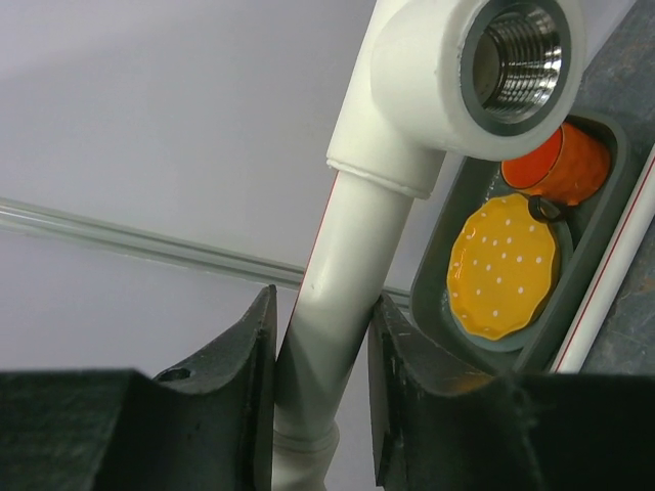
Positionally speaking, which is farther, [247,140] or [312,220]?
[312,220]

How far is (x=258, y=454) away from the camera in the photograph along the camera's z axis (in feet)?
0.306

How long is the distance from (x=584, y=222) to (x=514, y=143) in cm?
43.9

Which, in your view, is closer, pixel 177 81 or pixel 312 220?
pixel 177 81

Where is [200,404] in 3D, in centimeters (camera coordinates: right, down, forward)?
(-1.8, 2.1, 5.3)

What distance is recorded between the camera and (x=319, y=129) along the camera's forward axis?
555 millimetres

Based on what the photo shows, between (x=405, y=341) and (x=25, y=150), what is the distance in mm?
614

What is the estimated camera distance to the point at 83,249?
57.6cm

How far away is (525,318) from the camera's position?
474mm

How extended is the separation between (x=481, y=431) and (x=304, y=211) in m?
0.592

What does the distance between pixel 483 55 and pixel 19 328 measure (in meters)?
0.553

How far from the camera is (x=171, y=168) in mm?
559

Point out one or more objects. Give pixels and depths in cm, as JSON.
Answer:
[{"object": "dark tray", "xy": [431, 296], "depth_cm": 65.4}, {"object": "orange cup", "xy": [568, 165], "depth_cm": 42.6}, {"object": "yellow dotted plate", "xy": [506, 266], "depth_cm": 53.0}, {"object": "white pipe", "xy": [328, 307], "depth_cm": 12.4}, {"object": "threaded elbow socket", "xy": [516, 56], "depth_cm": 9.6}]

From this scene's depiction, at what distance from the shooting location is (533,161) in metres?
0.453

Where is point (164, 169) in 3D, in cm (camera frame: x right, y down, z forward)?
(-23.7, -11.0, 55.8)

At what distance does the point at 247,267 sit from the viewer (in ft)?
2.146

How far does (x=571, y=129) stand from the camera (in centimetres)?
43.0

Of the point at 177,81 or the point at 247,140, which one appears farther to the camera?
the point at 247,140
